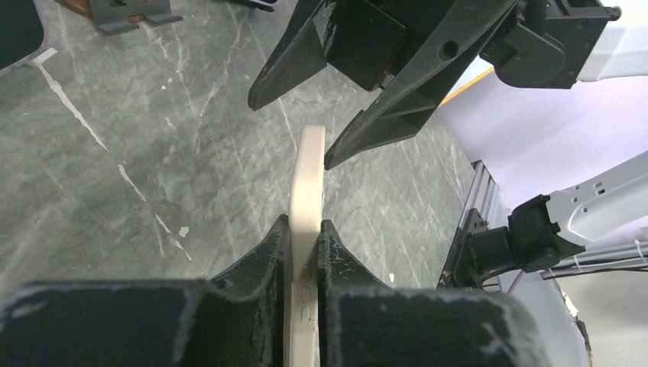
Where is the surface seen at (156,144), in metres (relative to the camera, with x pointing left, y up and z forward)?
(0.126, 0.031, 0.249)

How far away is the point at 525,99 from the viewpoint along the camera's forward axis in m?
0.653

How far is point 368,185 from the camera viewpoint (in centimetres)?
41.9

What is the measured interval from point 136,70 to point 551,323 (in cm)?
86.0

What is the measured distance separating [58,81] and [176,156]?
8.7cm

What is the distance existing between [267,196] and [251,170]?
0.090 ft

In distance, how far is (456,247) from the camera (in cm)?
51.9

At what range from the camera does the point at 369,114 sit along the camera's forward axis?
0.161 meters

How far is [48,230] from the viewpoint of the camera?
0.615 ft

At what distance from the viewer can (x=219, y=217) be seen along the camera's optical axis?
26.3cm

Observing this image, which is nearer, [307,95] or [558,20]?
[558,20]

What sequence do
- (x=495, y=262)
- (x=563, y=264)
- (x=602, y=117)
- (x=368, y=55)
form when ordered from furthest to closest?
1. (x=563, y=264)
2. (x=602, y=117)
3. (x=495, y=262)
4. (x=368, y=55)

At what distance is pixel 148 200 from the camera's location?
23.1 cm

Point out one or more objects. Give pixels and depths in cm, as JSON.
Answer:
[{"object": "case", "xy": [309, 176], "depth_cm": 12.7}]

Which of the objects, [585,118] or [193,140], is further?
[585,118]

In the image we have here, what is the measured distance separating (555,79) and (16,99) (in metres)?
0.365

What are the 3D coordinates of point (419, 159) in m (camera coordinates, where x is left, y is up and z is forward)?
(-0.158, 0.043, 0.543)

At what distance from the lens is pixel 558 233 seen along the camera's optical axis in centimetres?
41.8
